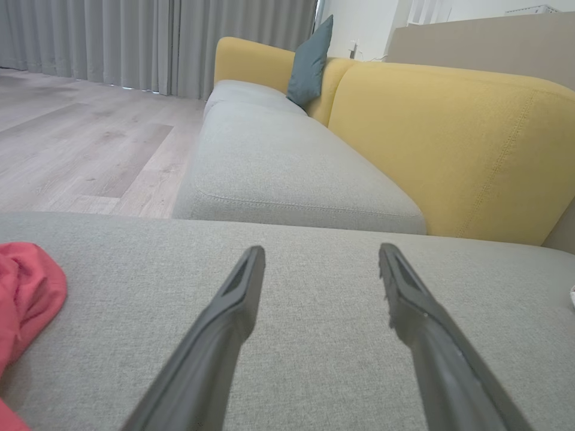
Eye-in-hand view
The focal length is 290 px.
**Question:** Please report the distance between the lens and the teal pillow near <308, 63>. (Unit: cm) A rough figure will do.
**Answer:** Estimated at 174 cm.

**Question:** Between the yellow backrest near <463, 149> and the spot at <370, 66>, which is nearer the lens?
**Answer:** Going with the yellow backrest near <463, 149>.

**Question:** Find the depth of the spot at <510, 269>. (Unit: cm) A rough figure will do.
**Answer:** It's about 40 cm away.

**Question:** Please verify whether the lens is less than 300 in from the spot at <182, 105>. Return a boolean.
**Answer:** true

